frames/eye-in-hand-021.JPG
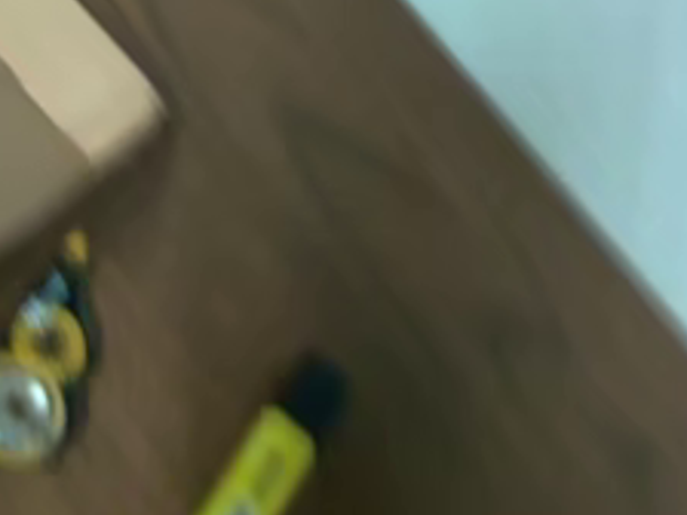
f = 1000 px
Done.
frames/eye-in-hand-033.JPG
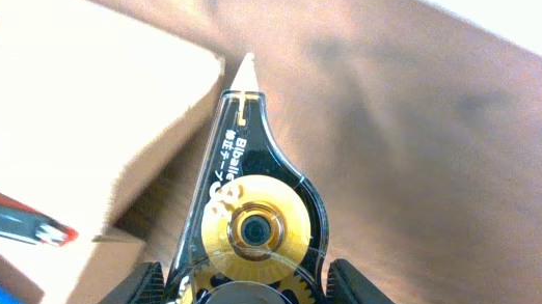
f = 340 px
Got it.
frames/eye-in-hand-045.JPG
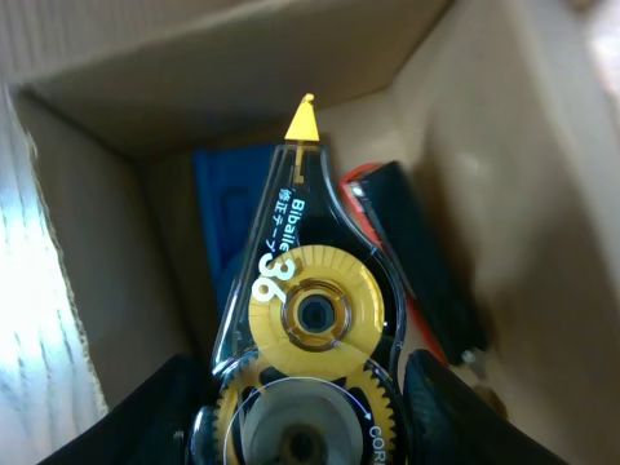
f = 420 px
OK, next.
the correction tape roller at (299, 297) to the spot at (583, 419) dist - 130 mm.
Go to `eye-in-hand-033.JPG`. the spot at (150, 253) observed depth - 238 mm.
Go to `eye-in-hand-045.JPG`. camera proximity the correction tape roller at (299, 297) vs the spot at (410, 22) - The correction tape roller at (299, 297).
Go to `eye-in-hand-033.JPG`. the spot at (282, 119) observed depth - 278 mm.
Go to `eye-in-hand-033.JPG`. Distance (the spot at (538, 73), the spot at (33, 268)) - 445 mm.
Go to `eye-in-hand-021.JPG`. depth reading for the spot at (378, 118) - 506 mm.
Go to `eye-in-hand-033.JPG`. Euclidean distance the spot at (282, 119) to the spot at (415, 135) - 111 mm.
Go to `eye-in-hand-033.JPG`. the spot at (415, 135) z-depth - 288 mm.
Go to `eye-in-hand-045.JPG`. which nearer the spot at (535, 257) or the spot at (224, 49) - The spot at (224, 49).
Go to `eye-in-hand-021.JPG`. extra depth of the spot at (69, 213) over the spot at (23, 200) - 80 mm.
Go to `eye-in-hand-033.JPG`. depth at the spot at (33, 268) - 224 mm.
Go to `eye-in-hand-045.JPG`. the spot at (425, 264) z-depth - 182 mm.
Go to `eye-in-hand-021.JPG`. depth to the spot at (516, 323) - 518 mm.
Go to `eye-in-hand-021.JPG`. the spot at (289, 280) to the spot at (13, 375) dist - 139 mm.
